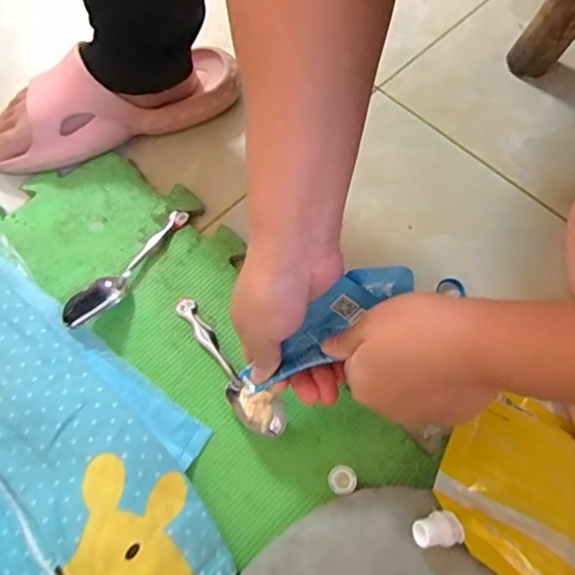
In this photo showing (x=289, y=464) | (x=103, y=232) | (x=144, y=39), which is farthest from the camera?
(x=103, y=232)

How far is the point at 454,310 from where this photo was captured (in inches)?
9.86

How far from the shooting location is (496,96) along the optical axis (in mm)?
541

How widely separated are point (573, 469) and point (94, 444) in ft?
1.12

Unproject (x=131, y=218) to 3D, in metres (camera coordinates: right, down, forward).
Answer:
(-0.144, -0.064, 0.481)

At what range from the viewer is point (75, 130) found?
0.49 m

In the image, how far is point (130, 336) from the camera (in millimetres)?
434

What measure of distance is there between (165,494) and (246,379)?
0.10 meters

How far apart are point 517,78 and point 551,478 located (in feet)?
1.33

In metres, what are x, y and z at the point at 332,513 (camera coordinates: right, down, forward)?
(0.030, 0.152, 0.349)

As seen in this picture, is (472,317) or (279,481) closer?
(472,317)

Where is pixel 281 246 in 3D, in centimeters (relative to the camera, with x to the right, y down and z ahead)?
(-0.3, -2.3, 29.3)

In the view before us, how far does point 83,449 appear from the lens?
0.36 meters

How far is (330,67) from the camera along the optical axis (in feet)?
0.86

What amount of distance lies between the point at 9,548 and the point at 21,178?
33.6 cm

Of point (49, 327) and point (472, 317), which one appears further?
point (49, 327)

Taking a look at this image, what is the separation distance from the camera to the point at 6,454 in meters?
0.37

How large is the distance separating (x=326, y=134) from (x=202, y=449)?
252mm

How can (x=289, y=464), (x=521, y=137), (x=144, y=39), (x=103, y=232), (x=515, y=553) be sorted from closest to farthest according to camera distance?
(x=515, y=553)
(x=289, y=464)
(x=144, y=39)
(x=103, y=232)
(x=521, y=137)

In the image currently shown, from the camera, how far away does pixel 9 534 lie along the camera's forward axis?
13.69 inches

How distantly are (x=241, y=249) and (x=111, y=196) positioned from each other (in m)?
0.14

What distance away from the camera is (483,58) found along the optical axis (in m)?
0.57
